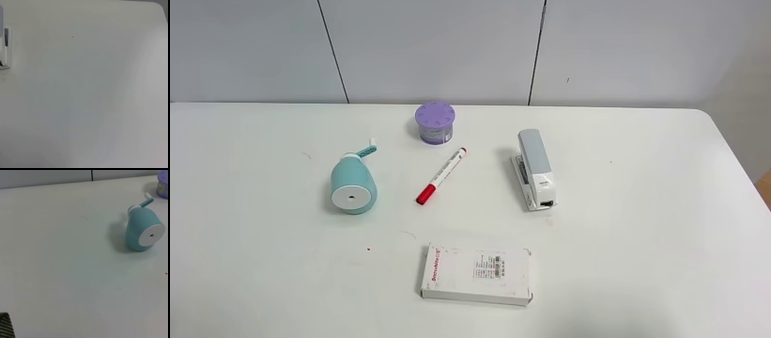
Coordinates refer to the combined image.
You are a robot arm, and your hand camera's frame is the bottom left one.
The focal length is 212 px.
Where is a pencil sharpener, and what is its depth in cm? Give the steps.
Pixel: (142, 228)
Endpoints: (126, 232), (159, 219)
Apparent size = sqrt((159 - 126)^2 + (232 - 219)^2) = 35 px
Real size ≈ 7.0 cm
Distance from the camera = focal length * real size / apparent size = 212 * 7.0 / 35 = 42.4 cm
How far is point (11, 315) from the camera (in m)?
0.365
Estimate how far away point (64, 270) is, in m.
0.427
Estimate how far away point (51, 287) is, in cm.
40.0
